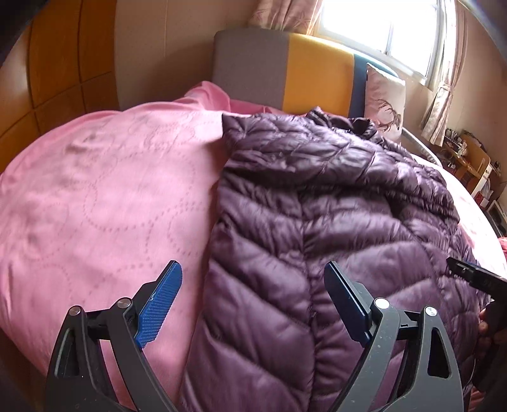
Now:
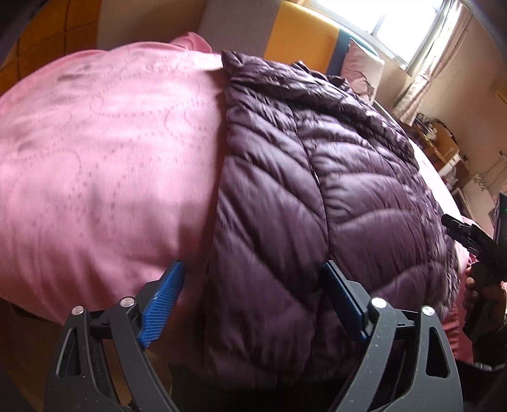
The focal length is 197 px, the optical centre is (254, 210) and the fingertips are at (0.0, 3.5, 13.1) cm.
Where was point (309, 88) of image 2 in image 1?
[324, 162]
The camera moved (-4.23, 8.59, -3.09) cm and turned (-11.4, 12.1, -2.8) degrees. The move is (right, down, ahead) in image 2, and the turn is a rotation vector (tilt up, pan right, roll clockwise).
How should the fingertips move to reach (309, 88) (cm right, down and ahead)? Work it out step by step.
In image 1: (324, 162)
Lens distortion: too large to triangulate
Depth by eye ≈ 24.3 cm
Right of the camera ≈ 8.2 cm
Down from the camera ≈ -18.2 cm
From the fingertips = (right, down, depth) - fingertips = (8.2, -18.2, 24.3) - (0.0, 3.5, 13.1) = (8.2, -21.7, 11.2) cm
Would the fingertips close on that exact spot? no
